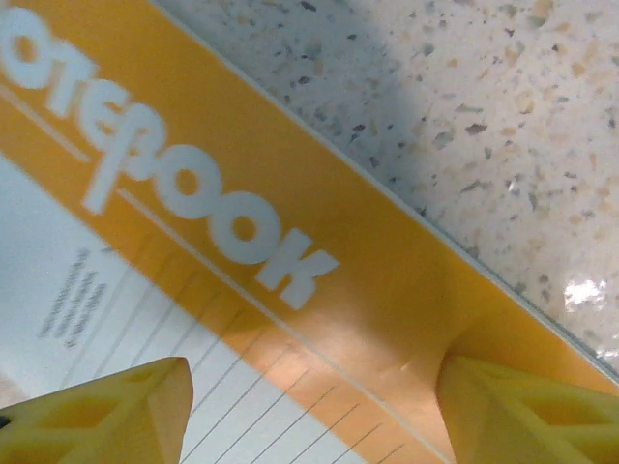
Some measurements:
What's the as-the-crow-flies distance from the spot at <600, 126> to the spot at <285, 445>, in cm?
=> About 11.2 cm.
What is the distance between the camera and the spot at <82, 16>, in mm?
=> About 90 mm.
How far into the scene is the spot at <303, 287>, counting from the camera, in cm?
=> About 9.5 cm.
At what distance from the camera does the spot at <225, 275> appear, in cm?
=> About 10.0 cm.
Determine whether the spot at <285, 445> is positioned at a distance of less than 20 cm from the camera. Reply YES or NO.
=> YES.
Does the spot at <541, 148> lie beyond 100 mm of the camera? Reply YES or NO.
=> NO.
